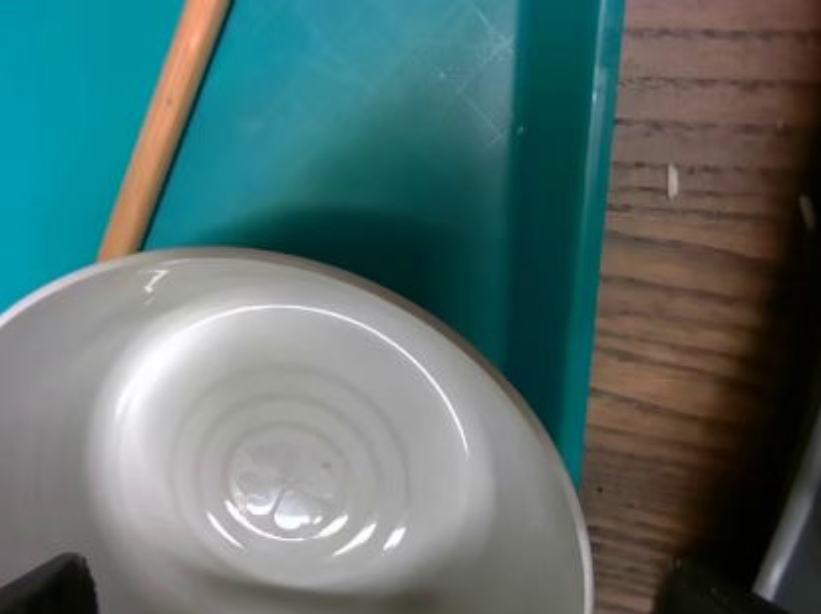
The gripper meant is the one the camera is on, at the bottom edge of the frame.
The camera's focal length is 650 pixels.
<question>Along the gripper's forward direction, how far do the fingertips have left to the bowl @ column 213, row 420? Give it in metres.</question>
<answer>Around 0.057 metres forward.</answer>
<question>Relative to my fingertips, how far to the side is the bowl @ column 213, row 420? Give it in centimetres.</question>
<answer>3.7 centimetres to the left or so.</answer>
